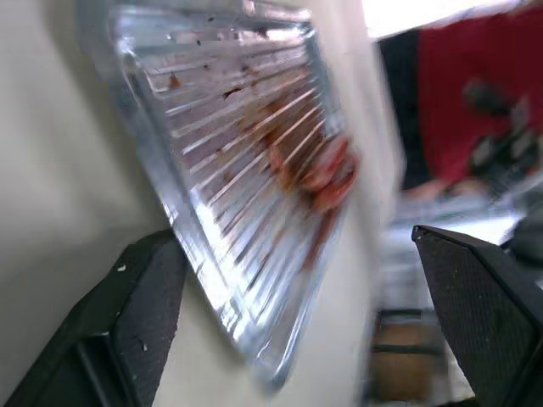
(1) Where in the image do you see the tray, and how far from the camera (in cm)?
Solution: column 247, row 170, 14.8 cm
